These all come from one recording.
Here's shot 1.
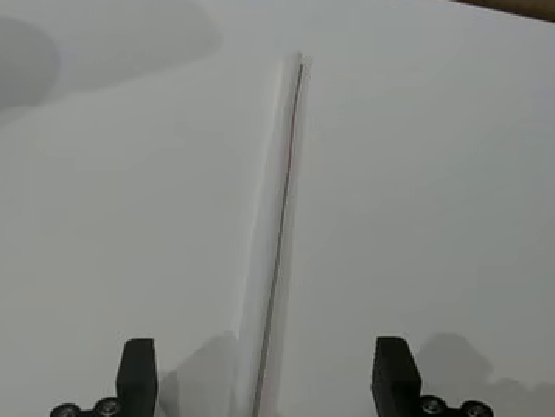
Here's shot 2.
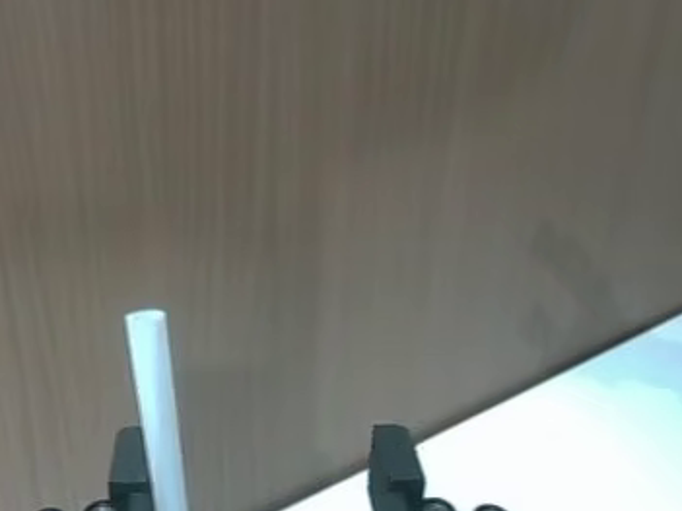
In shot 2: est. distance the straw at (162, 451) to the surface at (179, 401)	18.5 cm
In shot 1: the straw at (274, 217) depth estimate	23.0 cm
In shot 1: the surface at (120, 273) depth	20.7 cm
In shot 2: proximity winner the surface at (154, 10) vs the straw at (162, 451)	The straw at (162, 451)
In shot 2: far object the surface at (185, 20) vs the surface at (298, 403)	The surface at (298, 403)
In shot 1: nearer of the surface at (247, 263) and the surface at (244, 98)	The surface at (247, 263)
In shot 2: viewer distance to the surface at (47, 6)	23.8 cm
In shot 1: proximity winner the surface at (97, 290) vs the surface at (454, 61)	The surface at (97, 290)
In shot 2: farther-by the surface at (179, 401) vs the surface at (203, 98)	4.4 cm
